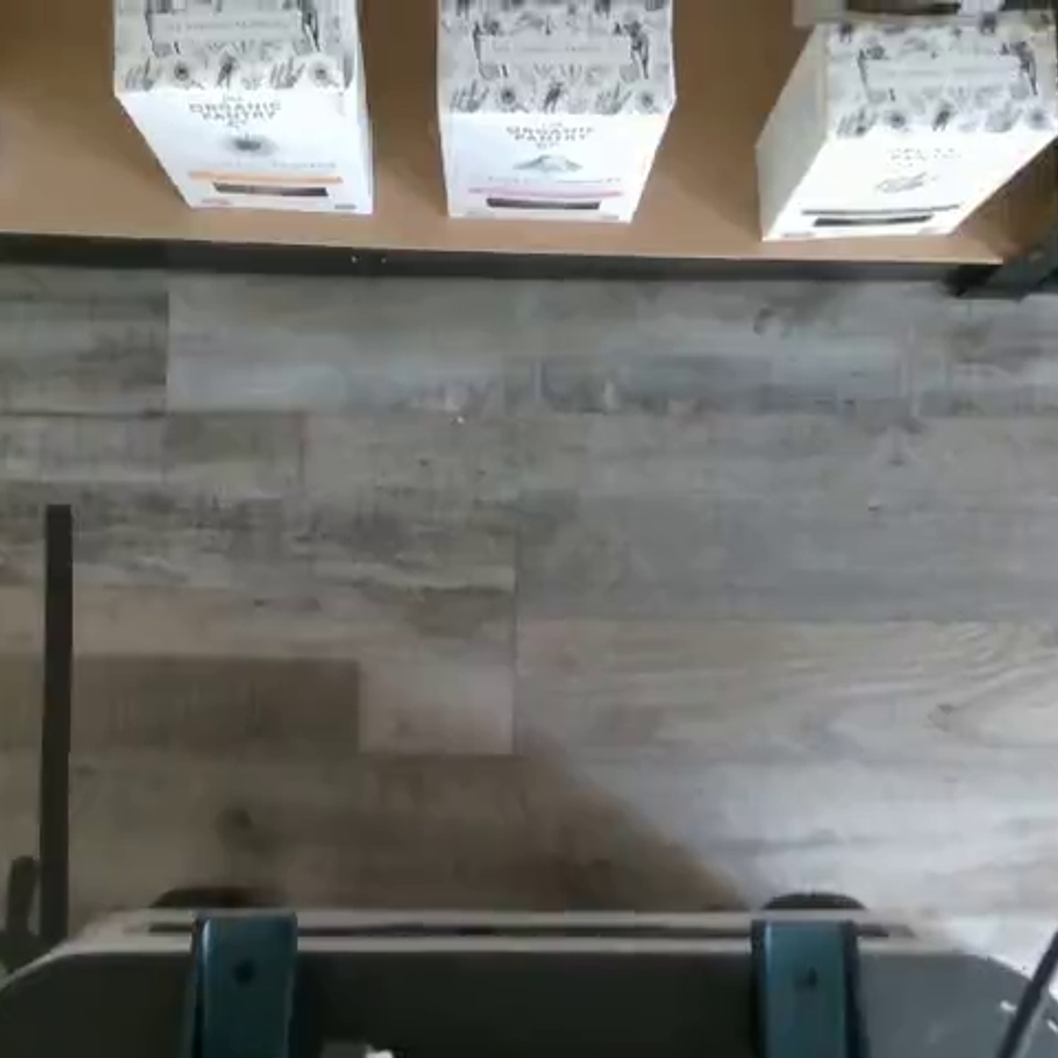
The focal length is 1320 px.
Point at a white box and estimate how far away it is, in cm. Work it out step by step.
Position in the image: (554, 87)
Edge pixels: (439, 111), (671, 111)
Apparent size = 671 - 439 = 232 px
Real size ≈ 11.9 cm
Distance = focal length · real size / apparent size = 1320 · 11.9 / 232 = 67.7 cm
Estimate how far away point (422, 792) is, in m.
0.909
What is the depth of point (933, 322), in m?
0.936
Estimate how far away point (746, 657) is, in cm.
91.5
